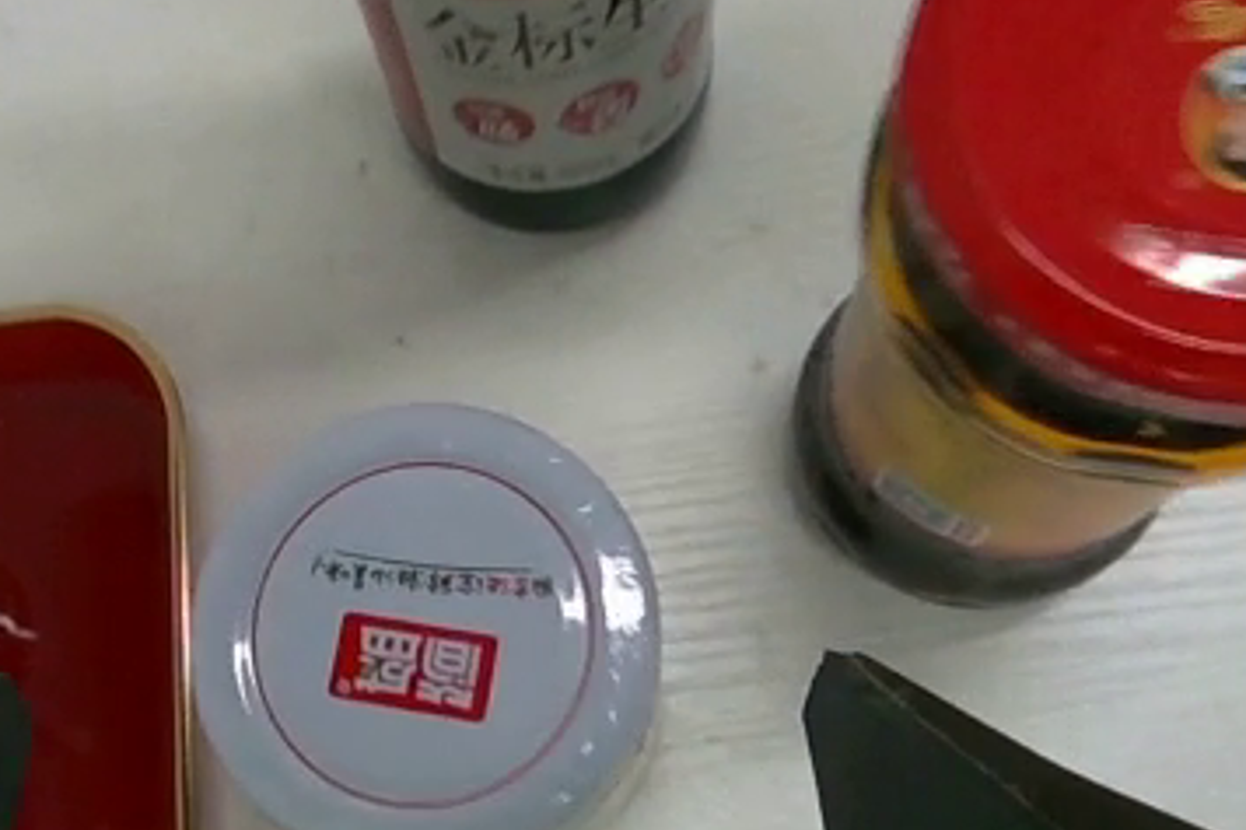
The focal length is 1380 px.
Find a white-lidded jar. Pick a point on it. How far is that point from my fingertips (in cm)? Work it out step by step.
Where the fingertips would meet: at (411, 695), depth ≈ 14.9 cm
White-lidded jar: at (425, 607), depth ≈ 17.6 cm
Forward = object depth − fingertip depth = 17.6 − 14.9 = 2.7 cm
Right of the fingertips ≈ 0.1 cm
Down from the fingertips ≈ -0.8 cm
Distance = √(forward² + right² + down²) = √(2.7² + 0.1² + (-0.8)²) = 2.8 cm
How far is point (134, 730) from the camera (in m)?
0.273
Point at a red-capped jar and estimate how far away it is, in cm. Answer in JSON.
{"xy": [1226, 145], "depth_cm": 13.4}
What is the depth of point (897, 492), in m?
0.215
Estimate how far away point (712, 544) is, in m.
0.268
